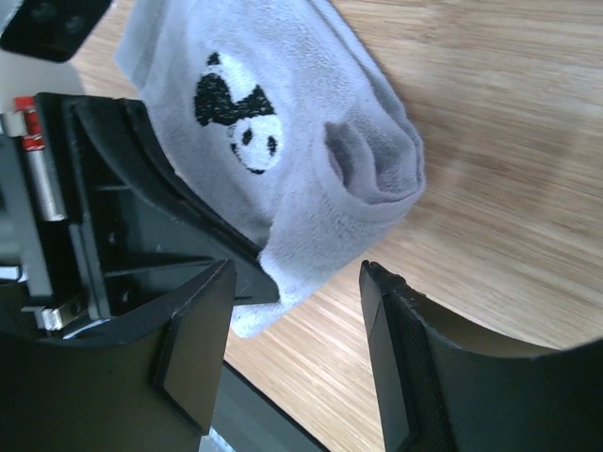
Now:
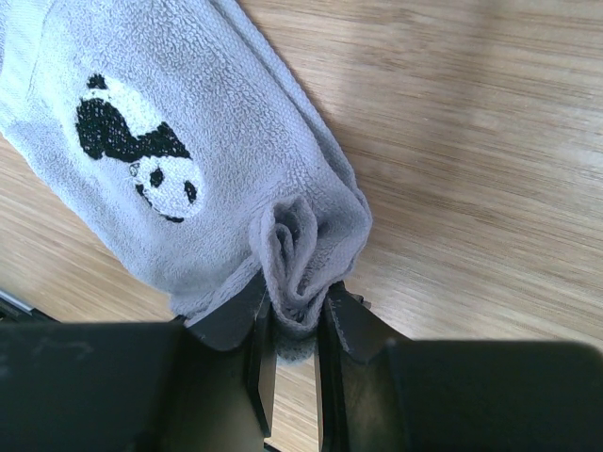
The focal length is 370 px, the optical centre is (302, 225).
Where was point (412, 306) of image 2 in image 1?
[434, 260]
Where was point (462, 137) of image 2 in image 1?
[480, 96]
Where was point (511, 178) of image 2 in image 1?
[521, 131]
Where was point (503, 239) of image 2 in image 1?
[515, 190]
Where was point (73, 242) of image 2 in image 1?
hidden
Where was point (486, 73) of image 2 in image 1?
[501, 41]
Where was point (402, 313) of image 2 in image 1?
[425, 267]
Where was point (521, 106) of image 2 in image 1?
[529, 67]
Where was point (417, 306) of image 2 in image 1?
[439, 260]
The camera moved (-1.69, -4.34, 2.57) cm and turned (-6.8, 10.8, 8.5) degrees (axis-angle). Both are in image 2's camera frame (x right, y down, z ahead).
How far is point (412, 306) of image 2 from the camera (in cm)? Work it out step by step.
In image 1: (434, 260)
Lens distortion: small
Without the rotation = (434, 260) rotated by (6.8, -10.8, -8.5) degrees = (360, 202)
Parallax in y = 202 - 306 = -104 px
Pixels from centre = 202 - 225 = -23 px
Depth = (focal length × move down - pixels from centre × move ahead) / parallax = (370 × (-4.34) - (-23) × 2.57) / (-104) = (-1605.8 - (-59.11)) / (-104) = -1546.69 / (-104) = 14.9 cm
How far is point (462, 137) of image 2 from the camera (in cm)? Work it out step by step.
In image 1: (480, 96)
Lens distortion: small
Without the rotation = (480, 96) rotated by (6.8, -10.8, -8.5) degrees = (384, 35)
Parallax in y = 35 - 137 = -102 px
Pixels from centre = 35 - 225 = -190 px
Depth = (focal length × move down - pixels from centre × move ahead) / parallax = (370 × (-4.34) - (-190) × 2.57) / (-102) = (-1605.8 - (-488.3)) / (-102) = -1117.5 / (-102) = 11.0 cm
